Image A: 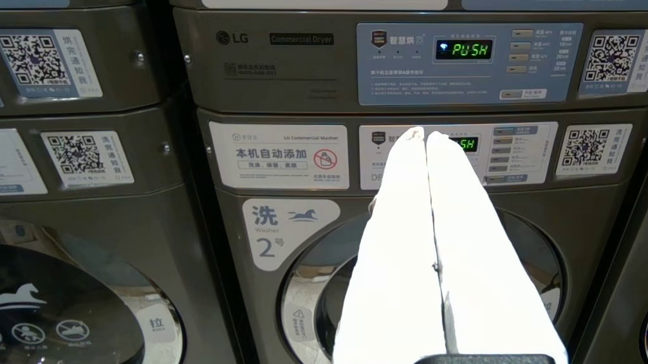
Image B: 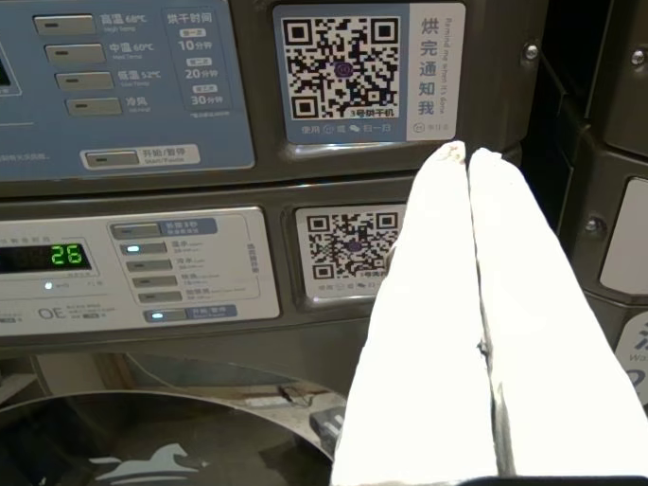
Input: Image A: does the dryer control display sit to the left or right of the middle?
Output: right
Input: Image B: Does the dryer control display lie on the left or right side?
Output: left
